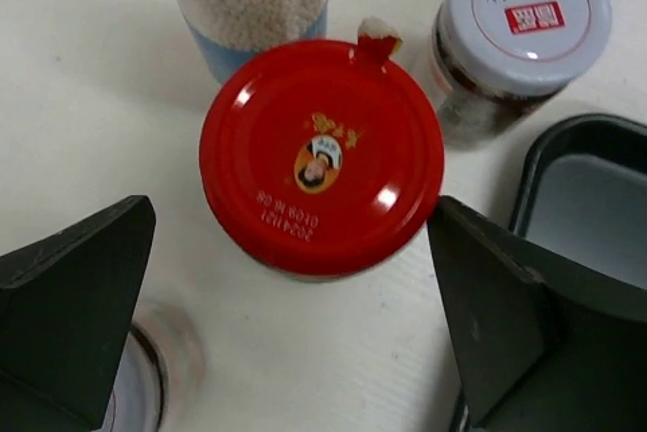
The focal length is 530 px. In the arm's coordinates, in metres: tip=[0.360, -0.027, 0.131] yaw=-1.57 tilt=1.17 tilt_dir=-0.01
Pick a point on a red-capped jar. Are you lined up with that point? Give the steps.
Red-capped jar: at (322, 156)
Going straight down, the gripper lands at: (288, 208)
Error right in the picture ≈ 0.009 m
Error up in the picture ≈ 0.010 m
Picture right, in the arm's axes = (cos(yaw), sin(yaw)) = (cos(-1.57), sin(-1.57)) = (0.001, -1.000)
Picture up, in the arm's axes = (-sin(yaw), cos(yaw)) = (1.000, 0.001)
Move = error right * picture right + error up * picture up = 0.009 * (0.001, -1.000) + 0.010 * (1.000, 0.001) = (0.010, -0.009) m
New position = tip + move = (0.360, -0.027) + (0.010, -0.009) = (0.370, -0.036) m
Distance to move = sqrt(0.010^2 + (-0.009)^2) = 0.013 m
Lined up (within 0.02 m)? 0.013 < 0.02, so yes
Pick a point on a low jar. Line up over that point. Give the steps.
Low jar: at (160, 372)
Going straight down, the gripper lands at: (288, 208)
Error right in the picture ≈ -0.045 m
Error up in the picture ≈ -0.049 m
Picture right, in the arm's axes = (cos(yaw), sin(yaw)) = (cos(-1.57), sin(-1.57)) = (0.001, -1.000)
Picture up, in the arm's axes = (-sin(yaw), cos(yaw)) = (1.000, 0.001)
Move = error right * picture right + error up * picture up = -0.045 * (0.001, -1.000) + (-0.049) * (1.000, 0.001) = (-0.049, 0.045) m
New position = tip + move = (0.360, -0.027) + (-0.049, 0.045) = (0.311, 0.018) m
Distance to move = sqrt((-0.049)^2 + 0.045^2) = 0.067 m
Lined up before the move (within 0.02 m)? 0.067 >= 0.02, so no
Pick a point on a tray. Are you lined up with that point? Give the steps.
Tray: at (638, 210)
Going straight down, the gripper lands at: (288, 208)
Error right in the picture ≈ 0.181 m
Error up in the picture ≈ 0.020 m
Picture right, in the arm's axes = (cos(yaw), sin(yaw)) = (cos(-1.57), sin(-1.57)) = (0.001, -1.000)
Picture up, in the arm's axes = (-sin(yaw), cos(yaw)) = (1.000, 0.001)
Move = error right * picture right + error up * picture up = 0.181 * (0.001, -1.000) + 0.020 * (1.000, 0.001) = (0.020, -0.181) m
New position = tip + move = (0.360, -0.027) + (0.020, -0.181) = (0.380, -0.208) m
Distance to move = sqrt(0.020^2 + (-0.181)^2) = 0.182 m
Lined up (within 0.02 m)? 0.182 >= 0.02, so no
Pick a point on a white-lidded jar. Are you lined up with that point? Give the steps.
White-lidded jar: at (527, 15)
Going straight down, the gripper lands at: (288, 208)
Error right in the picture ≈ 0.088 m
Error up in the picture ≈ 0.076 m
Picture right, in the arm's axes = (cos(yaw), sin(yaw)) = (cos(-1.57), sin(-1.57)) = (0.001, -1.000)
Picture up, in the arm's axes = (-sin(yaw), cos(yaw)) = (1.000, 0.001)
Move = error right * picture right + error up * picture up = 0.088 * (0.001, -1.000) + 0.076 * (1.000, 0.001) = (0.076, -0.088) m
New position = tip + move = (0.360, -0.027) + (0.076, -0.088) = (0.436, -0.115) m
Distance to move = sqrt(0.076^2 + (-0.088)^2) = 0.116 m
Lined up (within 0.02 m)? 0.116 >= 0.02, so no
